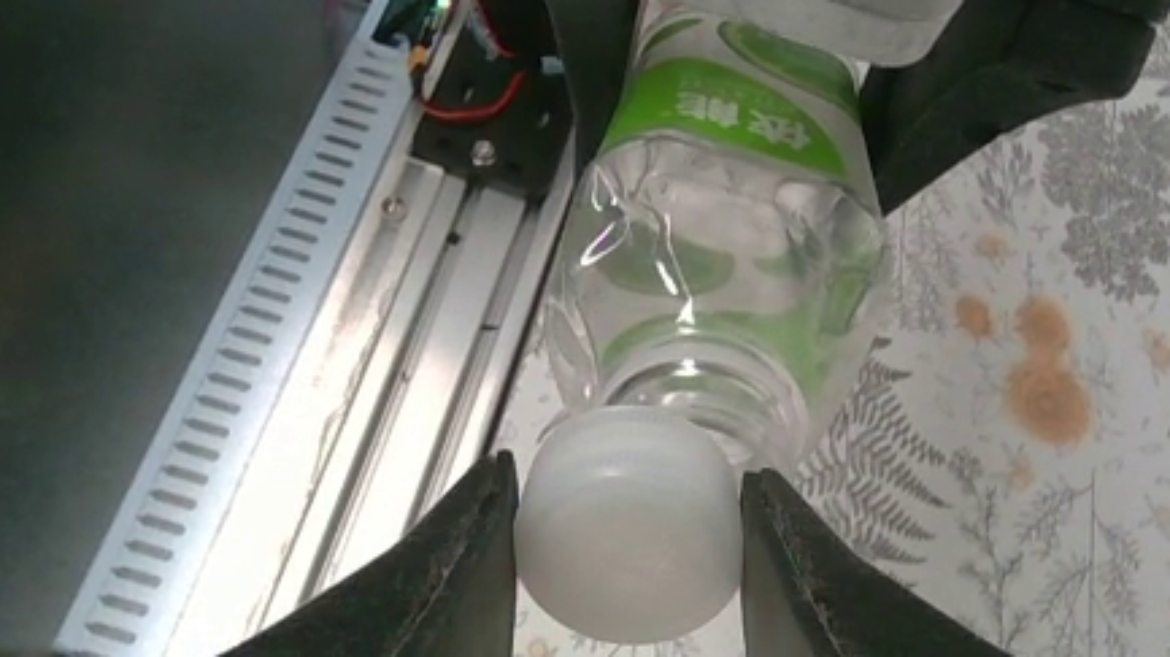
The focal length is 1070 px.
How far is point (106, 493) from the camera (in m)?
0.428
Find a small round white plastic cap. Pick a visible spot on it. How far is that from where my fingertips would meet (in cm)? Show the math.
Where the fingertips would meet: pixel (633, 492), depth ≈ 14.9 cm
Small round white plastic cap: pixel (630, 520), depth ≈ 13.8 cm
Ahead = object depth − fingertip depth = 13.8 − 14.9 = -1.1 cm
Right of the fingertips ≈ 0.0 cm
Down from the fingertips ≈ 0.2 cm
Distance = √(ahead² + right² + down²) = √((-1.1)² + 0.0² + 0.2²) = 1.1 cm
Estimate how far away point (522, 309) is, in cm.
49.8
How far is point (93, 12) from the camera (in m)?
0.517
